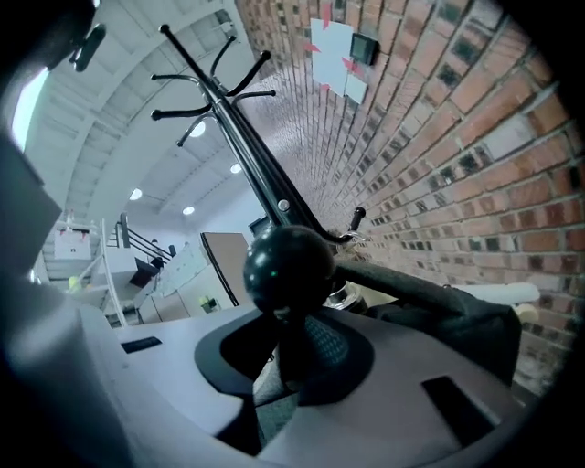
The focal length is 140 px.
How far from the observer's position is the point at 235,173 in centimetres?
522.5

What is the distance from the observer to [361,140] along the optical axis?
475 millimetres

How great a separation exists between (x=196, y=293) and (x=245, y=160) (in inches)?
71.52

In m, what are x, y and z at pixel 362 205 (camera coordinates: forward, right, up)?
(0.801, 0.442, 0.171)

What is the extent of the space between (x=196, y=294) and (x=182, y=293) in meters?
0.299

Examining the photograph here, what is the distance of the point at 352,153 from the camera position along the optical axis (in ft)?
1.929

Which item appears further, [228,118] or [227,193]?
[227,193]

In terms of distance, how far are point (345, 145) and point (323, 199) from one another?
0.961 m

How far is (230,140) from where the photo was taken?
0.579 ft

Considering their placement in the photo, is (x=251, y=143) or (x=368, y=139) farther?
(x=368, y=139)

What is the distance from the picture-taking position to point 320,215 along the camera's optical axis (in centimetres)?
217.0

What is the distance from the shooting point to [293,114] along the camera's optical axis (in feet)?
2.702

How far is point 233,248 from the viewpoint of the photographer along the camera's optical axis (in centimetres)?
176.7

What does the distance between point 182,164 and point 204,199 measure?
6.186 feet

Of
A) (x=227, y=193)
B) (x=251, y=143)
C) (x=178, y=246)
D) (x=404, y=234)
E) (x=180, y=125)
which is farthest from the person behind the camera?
(x=227, y=193)

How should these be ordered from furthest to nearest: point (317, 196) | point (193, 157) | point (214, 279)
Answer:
1. point (193, 157)
2. point (317, 196)
3. point (214, 279)

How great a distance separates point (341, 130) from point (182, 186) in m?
5.865

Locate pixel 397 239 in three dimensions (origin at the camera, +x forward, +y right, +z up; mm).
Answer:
(629, 559, -35)

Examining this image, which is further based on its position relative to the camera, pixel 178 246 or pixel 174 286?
pixel 178 246

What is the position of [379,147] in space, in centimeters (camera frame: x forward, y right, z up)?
(41.4, 32.6, 31.5)

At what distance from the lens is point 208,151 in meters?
3.814

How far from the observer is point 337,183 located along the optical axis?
950 mm

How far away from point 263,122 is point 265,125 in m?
0.062
